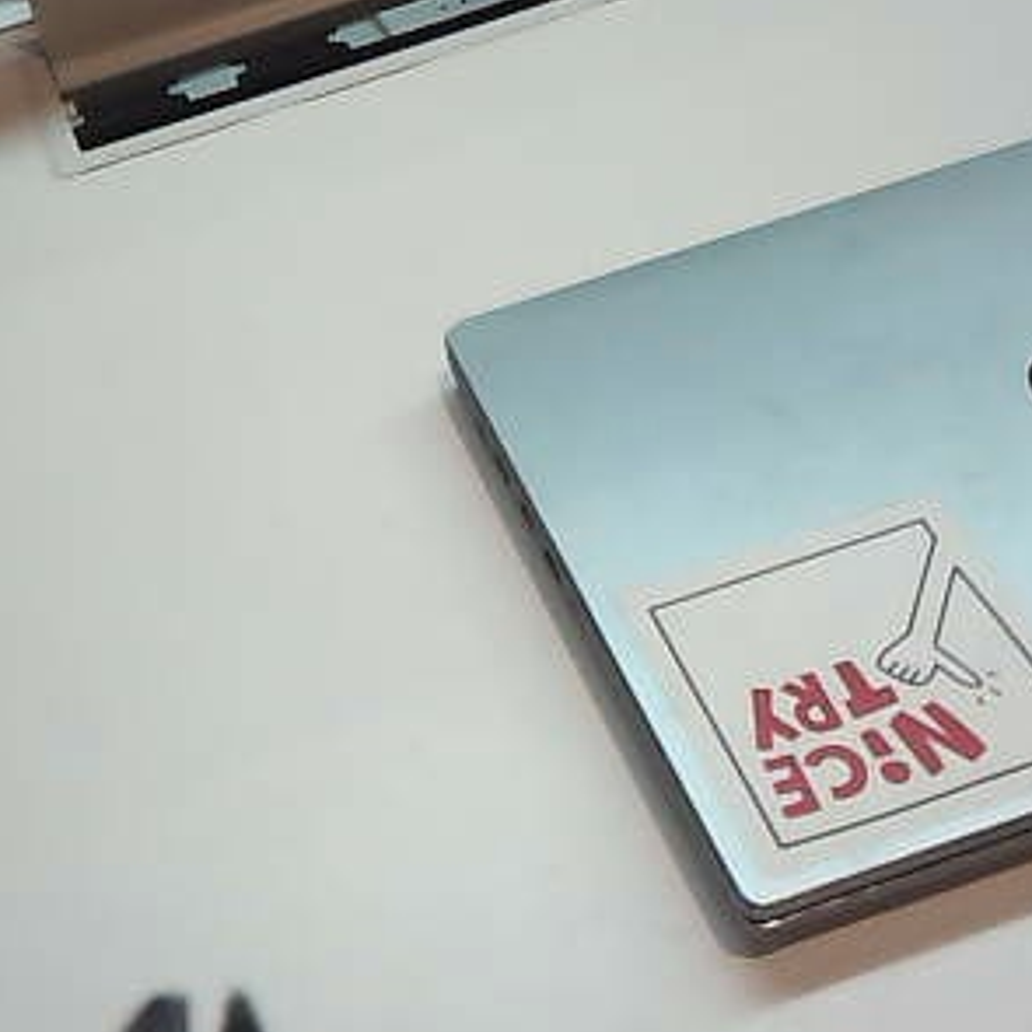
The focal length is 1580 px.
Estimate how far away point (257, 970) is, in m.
0.380
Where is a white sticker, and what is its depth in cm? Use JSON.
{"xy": [865, 680], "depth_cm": 38.5}
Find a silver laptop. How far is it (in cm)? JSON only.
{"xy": [981, 505], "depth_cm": 41.9}
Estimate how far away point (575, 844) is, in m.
0.390
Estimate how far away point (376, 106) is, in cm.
67.0
